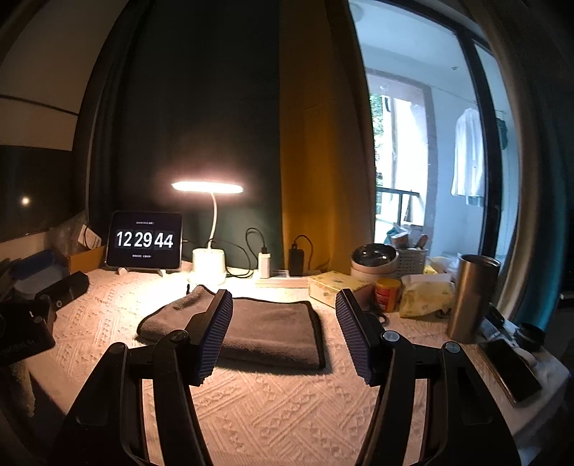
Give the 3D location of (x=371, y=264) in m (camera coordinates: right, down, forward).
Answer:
(0.218, 0.076, 0.517)

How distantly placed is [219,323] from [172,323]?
308mm

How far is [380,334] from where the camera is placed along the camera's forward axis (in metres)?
0.075

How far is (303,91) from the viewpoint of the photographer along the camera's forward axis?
0.532 meters

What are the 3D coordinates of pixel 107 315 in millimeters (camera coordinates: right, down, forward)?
(-344, 159, 308)

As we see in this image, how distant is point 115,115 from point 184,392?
0.875m

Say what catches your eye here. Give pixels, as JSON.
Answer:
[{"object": "tissue box", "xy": [333, 286]}]

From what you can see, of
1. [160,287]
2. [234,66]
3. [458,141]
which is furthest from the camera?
[458,141]

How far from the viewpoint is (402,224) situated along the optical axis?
2251 mm

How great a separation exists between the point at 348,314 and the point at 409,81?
2.701m

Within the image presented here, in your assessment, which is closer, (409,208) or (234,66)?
(234,66)

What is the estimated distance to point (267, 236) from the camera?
0.625 m

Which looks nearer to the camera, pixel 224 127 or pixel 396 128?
pixel 224 127

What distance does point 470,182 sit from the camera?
4.219 feet

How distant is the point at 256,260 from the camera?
2.099ft

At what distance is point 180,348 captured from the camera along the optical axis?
0.069 metres

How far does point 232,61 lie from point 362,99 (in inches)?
16.01

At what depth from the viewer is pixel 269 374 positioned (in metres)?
0.255
